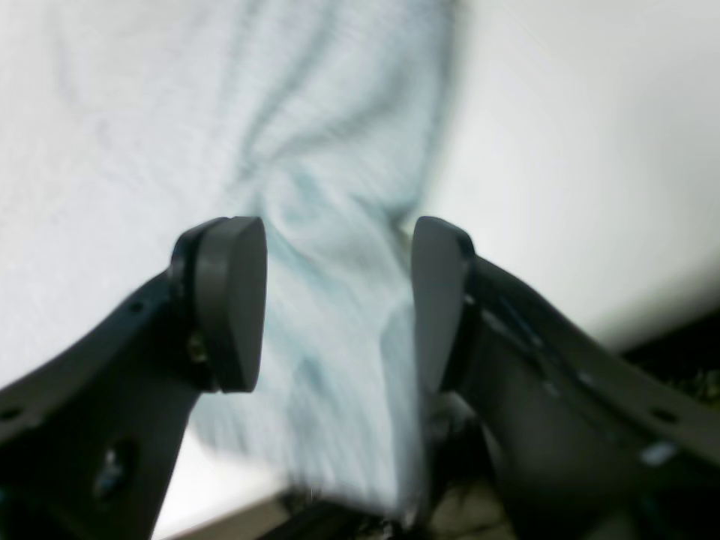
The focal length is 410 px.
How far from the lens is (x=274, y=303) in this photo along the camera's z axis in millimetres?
214

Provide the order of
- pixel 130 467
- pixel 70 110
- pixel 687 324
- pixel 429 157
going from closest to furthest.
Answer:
1. pixel 130 467
2. pixel 687 324
3. pixel 429 157
4. pixel 70 110

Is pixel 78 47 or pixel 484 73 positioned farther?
pixel 78 47

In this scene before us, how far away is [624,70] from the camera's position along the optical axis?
15.7cm

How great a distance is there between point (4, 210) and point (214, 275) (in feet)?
1.419

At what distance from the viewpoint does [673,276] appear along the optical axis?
14.1 centimetres

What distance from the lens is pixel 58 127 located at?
0.362 meters

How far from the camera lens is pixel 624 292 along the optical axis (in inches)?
5.79

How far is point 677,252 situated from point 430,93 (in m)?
0.121

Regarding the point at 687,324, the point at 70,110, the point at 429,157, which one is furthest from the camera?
the point at 70,110

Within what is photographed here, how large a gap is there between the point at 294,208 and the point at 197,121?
0.368ft

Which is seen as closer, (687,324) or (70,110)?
(687,324)

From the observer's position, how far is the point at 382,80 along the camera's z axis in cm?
21.0

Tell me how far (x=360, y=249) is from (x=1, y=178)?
0.413 m

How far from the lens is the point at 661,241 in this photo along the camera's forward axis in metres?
0.145

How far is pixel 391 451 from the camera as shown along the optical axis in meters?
0.172

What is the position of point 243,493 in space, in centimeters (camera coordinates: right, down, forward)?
(-5.7, 10.9, 20.0)

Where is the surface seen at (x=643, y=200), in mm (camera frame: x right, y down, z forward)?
(103, -25, 149)

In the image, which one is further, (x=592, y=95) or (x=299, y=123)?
(x=299, y=123)

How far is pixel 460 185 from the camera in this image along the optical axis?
0.592ft

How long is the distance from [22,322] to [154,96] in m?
0.213

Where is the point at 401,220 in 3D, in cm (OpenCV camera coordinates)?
(1.9, -2.3, 19.1)
